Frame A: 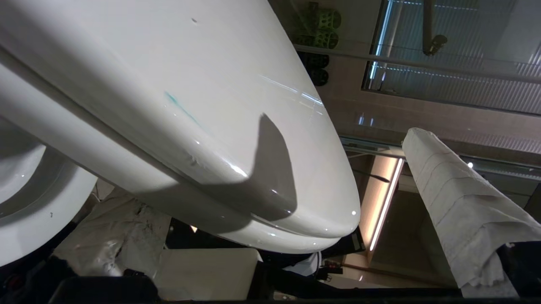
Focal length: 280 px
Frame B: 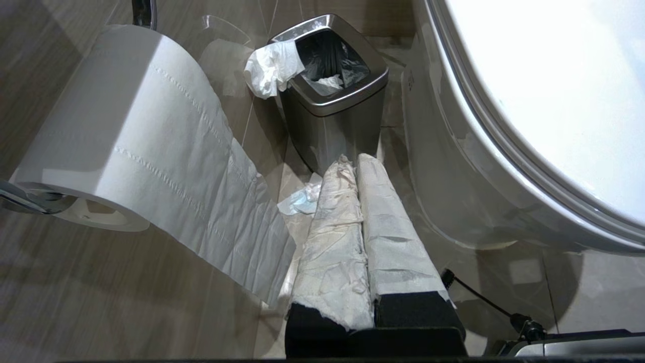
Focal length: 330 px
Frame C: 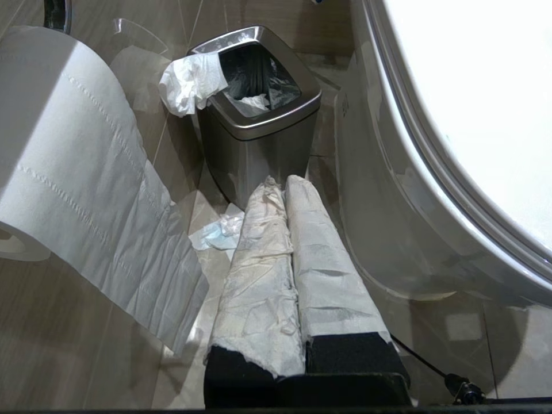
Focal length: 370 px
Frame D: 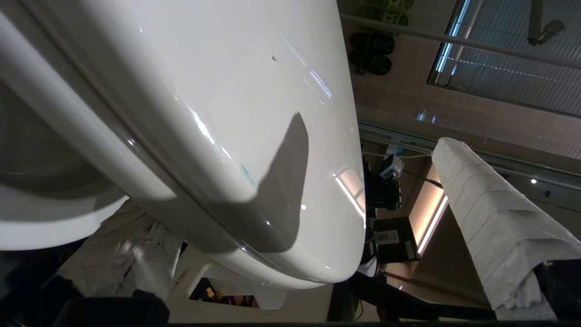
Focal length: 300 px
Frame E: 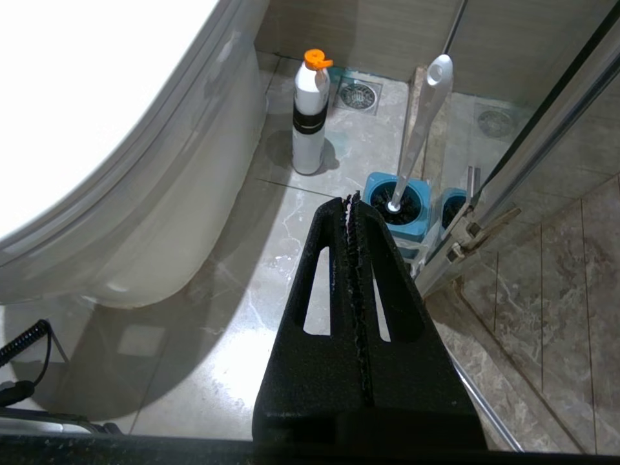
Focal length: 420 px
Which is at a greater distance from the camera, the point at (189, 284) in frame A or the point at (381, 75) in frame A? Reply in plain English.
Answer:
The point at (381, 75) in frame A is more distant.
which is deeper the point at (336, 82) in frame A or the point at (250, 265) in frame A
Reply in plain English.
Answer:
The point at (336, 82) in frame A, I'd say.
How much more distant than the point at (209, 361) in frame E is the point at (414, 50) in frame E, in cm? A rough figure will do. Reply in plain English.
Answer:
My estimate is 21 cm.
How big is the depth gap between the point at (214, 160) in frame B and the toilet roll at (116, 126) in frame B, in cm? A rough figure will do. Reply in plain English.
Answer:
My estimate is 7 cm.
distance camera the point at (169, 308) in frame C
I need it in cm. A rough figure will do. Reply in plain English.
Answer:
33 cm from the camera.
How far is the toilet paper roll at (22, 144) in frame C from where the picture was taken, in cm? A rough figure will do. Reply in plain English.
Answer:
About 14 cm.
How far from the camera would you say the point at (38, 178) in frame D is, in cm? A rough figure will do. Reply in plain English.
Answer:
21 cm.
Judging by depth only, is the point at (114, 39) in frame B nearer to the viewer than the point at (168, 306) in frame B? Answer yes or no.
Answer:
Yes
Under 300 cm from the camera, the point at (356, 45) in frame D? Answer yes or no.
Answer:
Yes
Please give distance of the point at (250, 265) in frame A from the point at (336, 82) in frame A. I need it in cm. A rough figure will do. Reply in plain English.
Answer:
My estimate is 151 cm.
